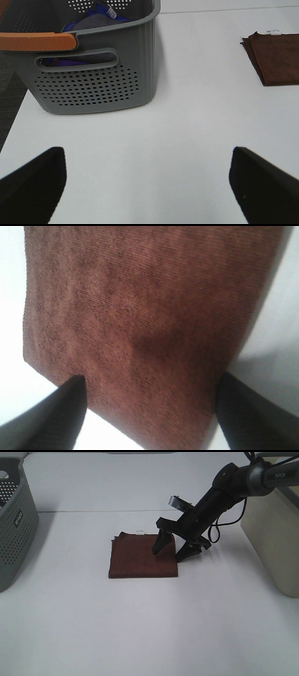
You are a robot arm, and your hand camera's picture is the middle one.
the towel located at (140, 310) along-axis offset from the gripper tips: 0.026 m
